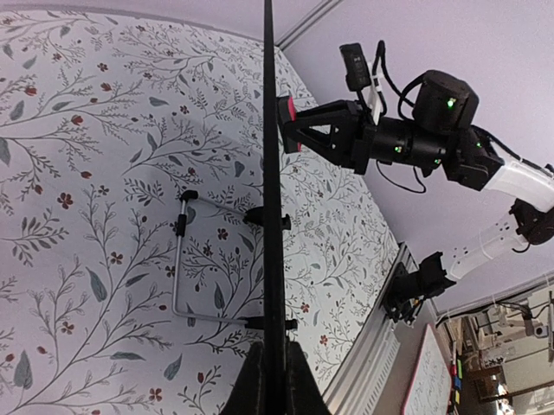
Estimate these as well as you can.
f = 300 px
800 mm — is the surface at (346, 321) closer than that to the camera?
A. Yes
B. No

A

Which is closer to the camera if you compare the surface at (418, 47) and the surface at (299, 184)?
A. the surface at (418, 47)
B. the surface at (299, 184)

B

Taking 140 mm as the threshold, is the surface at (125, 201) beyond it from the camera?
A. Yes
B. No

A

